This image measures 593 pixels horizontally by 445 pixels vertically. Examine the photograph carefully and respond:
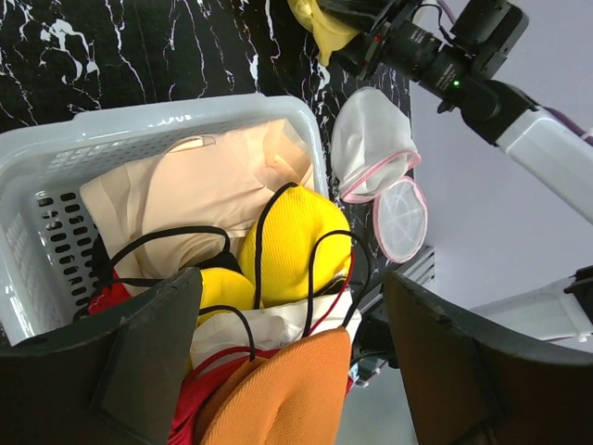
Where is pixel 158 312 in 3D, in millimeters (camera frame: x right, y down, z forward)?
(-38, 24, 98)

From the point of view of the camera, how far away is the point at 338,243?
0.328 meters

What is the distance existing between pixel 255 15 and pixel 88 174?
0.259 m

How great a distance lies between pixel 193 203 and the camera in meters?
0.253

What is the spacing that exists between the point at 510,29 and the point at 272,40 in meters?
0.250

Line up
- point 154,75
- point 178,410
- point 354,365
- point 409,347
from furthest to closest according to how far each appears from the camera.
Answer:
point 354,365, point 154,75, point 178,410, point 409,347

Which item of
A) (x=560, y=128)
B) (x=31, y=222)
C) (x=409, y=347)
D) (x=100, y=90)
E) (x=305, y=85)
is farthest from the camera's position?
(x=305, y=85)

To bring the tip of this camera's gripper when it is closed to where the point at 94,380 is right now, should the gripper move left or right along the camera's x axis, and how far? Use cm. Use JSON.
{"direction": "left", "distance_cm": 3.6}

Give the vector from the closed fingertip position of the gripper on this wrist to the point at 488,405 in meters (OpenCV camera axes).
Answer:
(0.037, 0.014, -0.083)

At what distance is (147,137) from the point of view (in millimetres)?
230

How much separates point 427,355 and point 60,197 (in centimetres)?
29.1

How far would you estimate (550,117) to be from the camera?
0.370 metres

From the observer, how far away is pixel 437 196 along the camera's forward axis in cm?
80.1

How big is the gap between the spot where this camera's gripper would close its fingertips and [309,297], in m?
0.162

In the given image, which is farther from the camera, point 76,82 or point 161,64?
point 161,64

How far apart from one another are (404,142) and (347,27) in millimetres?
198

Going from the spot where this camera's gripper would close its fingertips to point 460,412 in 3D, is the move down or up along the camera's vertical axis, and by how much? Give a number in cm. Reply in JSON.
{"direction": "down", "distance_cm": 2.1}

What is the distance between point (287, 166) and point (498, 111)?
0.252 metres

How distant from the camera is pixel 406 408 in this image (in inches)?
32.52

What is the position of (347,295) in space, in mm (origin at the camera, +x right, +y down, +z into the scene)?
(50, 69, 358)

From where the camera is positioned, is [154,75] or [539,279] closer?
[154,75]

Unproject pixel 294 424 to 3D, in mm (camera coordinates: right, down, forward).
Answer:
(-3, 143, 259)

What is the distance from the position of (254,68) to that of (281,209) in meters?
0.211

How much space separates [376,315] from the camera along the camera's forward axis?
0.662 m

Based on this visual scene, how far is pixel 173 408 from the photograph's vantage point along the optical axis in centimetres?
11.2

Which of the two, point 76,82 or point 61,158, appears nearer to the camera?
point 61,158

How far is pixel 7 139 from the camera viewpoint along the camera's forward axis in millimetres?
174
